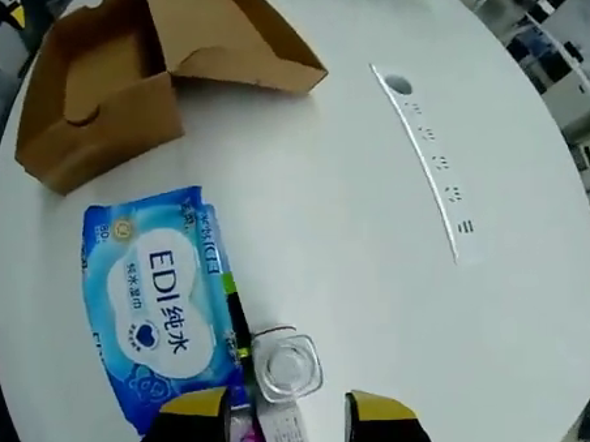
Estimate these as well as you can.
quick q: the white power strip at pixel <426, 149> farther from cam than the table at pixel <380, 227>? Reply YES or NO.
YES
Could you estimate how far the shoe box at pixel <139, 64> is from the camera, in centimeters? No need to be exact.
28cm
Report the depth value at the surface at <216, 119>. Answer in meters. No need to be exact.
0.27m
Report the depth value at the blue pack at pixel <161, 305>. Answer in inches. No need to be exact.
7in
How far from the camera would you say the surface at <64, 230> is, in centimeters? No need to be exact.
21cm
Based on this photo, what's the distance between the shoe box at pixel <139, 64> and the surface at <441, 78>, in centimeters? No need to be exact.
45cm
